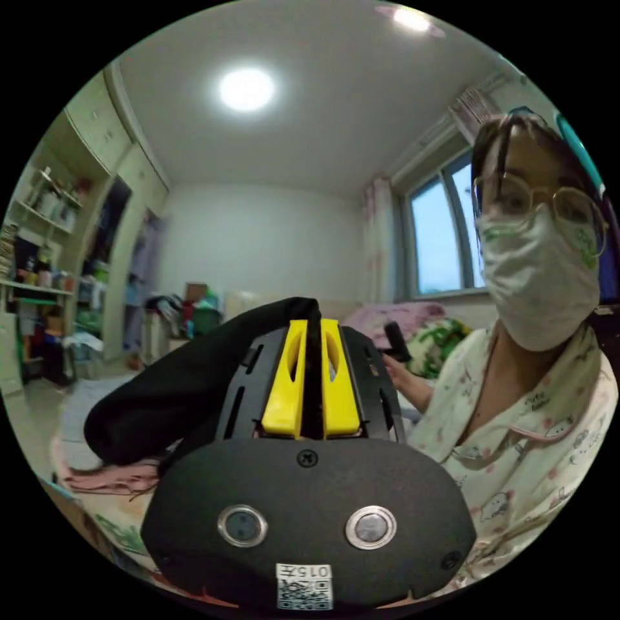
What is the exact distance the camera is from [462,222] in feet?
4.851

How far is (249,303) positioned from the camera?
2.650 metres

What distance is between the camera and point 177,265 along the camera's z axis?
2398mm

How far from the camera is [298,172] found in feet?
8.329

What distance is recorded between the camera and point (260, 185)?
2.704m

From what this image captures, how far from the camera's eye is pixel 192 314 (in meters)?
2.086

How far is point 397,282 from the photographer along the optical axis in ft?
8.807

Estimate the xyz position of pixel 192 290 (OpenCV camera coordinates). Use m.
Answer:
(-1.836, -0.409, 2.409)

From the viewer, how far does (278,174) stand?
2.542 m

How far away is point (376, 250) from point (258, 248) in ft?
6.566

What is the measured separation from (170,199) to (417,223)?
425.8 cm

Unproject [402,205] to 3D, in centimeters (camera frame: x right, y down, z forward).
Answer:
(160.5, -198.3, 262.7)

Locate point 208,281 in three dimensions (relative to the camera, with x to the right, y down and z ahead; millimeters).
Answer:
(-1630, -565, 2569)

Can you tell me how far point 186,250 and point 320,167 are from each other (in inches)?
101.48

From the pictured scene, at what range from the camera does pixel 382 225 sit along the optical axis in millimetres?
2676

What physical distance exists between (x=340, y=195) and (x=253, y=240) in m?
1.977

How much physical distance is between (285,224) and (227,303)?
5.373ft

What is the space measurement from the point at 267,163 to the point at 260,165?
12.2cm
